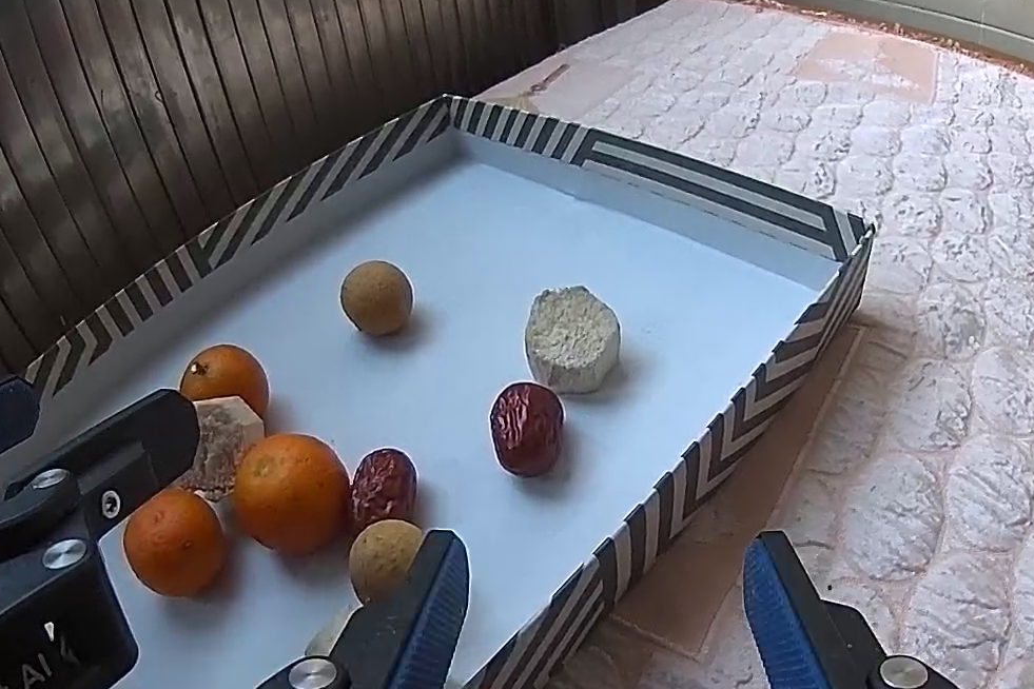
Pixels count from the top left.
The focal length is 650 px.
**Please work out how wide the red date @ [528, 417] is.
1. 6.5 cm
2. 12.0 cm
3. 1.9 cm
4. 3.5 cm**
3

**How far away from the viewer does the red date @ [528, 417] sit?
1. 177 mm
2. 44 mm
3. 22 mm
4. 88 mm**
1

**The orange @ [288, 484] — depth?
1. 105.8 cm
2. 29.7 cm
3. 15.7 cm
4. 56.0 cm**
3

